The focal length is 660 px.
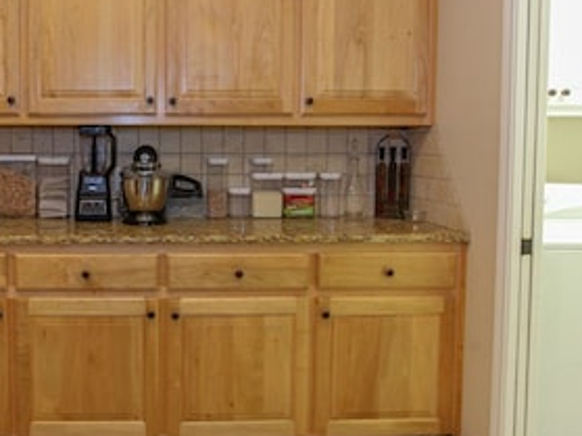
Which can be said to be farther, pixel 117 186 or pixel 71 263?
pixel 117 186

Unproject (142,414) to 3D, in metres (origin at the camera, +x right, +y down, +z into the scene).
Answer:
(-0.60, 0.79, 2.62)

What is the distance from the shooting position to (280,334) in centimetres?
271

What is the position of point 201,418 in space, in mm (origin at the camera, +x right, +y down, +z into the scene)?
(-370, 804, 2670)

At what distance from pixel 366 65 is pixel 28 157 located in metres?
1.61

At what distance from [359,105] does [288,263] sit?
81cm

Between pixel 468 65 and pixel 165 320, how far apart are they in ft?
5.11

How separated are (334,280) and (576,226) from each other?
107 cm

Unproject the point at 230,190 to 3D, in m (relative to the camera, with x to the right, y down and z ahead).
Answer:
(-0.30, -0.13, 3.21)

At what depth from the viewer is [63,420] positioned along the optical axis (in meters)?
2.54

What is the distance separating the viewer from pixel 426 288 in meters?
2.83

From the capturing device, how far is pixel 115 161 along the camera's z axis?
10.00ft

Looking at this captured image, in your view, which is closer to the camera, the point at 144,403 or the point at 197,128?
the point at 144,403

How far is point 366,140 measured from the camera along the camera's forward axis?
3393mm

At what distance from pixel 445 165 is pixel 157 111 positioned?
4.08 ft

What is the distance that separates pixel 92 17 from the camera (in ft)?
8.78

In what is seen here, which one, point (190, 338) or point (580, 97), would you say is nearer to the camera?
point (190, 338)

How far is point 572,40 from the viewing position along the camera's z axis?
10.0ft

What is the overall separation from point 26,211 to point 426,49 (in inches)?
77.8

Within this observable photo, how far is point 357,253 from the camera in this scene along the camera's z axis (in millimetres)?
2748

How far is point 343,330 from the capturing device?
9.08ft
